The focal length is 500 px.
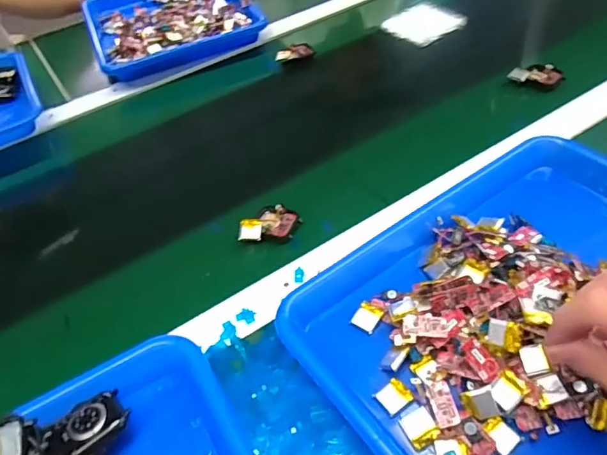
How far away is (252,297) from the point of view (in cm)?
41.5

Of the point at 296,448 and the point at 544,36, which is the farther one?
the point at 544,36

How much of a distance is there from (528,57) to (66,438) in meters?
1.20

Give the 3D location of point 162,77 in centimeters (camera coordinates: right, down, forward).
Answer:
(-20.1, -21.4, 71.0)

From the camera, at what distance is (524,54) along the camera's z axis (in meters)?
1.16

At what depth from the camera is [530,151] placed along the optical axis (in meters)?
0.47

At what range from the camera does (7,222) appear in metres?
1.08

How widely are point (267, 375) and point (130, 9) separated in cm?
71.7

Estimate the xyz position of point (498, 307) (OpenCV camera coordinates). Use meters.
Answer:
(0.134, 0.055, 0.342)

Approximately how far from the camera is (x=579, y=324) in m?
0.26

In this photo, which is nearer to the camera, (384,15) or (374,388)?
(374,388)

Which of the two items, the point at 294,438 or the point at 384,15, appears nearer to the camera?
the point at 294,438

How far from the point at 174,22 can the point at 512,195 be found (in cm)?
54.9

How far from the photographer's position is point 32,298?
3.709 ft

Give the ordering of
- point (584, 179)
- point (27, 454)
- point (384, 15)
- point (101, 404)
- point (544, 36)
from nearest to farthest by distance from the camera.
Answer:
point (27, 454) → point (101, 404) → point (584, 179) → point (544, 36) → point (384, 15)

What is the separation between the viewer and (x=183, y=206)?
1210 mm

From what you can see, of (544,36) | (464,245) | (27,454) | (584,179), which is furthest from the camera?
(544,36)

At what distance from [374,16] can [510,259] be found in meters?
1.10

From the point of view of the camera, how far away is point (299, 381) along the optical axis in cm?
35.9

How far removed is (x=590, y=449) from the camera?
303 mm

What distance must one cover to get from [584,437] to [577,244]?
0.749 ft

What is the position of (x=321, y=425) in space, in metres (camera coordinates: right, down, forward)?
(0.012, 0.134, 0.336)

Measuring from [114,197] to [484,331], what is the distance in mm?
999
